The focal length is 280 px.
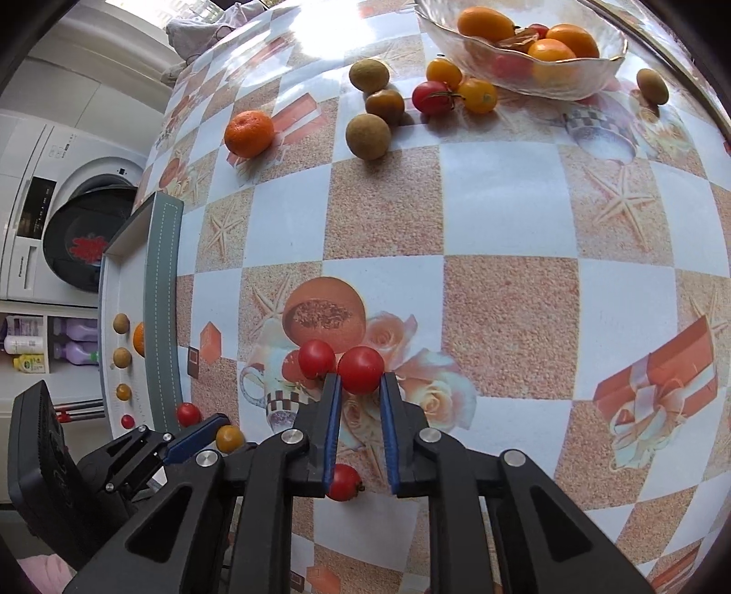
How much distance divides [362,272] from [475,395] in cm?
8.1

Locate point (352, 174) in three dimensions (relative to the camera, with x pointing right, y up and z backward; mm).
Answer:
(-3, 79, -147)

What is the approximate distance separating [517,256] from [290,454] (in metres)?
0.12

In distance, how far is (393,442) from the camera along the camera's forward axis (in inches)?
3.24

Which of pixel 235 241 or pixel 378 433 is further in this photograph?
pixel 235 241

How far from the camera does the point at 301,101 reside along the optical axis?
17.2cm

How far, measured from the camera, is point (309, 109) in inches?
6.58

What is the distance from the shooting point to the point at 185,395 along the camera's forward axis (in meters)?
0.21

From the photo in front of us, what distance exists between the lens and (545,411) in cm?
9.9

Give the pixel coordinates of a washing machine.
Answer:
(55, 215)

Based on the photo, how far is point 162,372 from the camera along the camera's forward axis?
0.636ft

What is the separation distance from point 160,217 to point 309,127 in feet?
0.53

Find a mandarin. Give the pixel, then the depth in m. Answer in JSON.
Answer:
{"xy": [249, 133], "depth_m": 0.157}

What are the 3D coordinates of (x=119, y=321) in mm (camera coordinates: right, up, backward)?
(-289, -11, -249)

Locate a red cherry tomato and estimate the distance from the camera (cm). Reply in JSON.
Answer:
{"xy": [360, 369], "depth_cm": 12.1}

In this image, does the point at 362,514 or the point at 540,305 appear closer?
the point at 540,305

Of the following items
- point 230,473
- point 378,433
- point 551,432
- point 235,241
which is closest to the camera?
point 230,473

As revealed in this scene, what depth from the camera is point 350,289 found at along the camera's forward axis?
0.471 ft

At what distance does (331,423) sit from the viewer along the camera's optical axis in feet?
0.29

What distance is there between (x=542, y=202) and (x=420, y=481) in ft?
0.41
